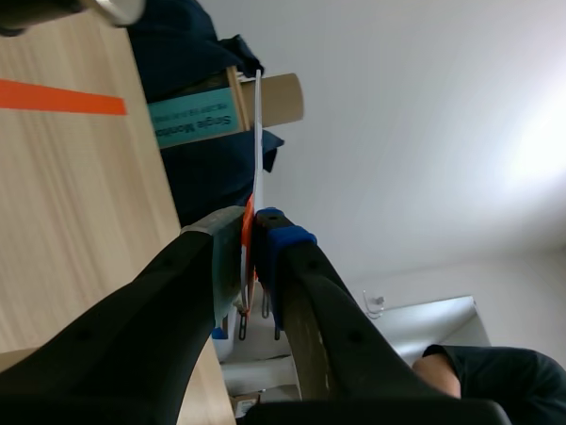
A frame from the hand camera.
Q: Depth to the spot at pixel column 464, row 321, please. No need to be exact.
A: 2.5 m
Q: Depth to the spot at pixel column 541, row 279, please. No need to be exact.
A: 2.2 m
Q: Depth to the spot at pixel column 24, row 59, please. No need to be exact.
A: 0.3 m
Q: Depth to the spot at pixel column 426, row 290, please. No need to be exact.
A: 2.4 m
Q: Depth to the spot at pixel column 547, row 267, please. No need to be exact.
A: 2.3 m
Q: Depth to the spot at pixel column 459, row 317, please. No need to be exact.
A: 2.5 m
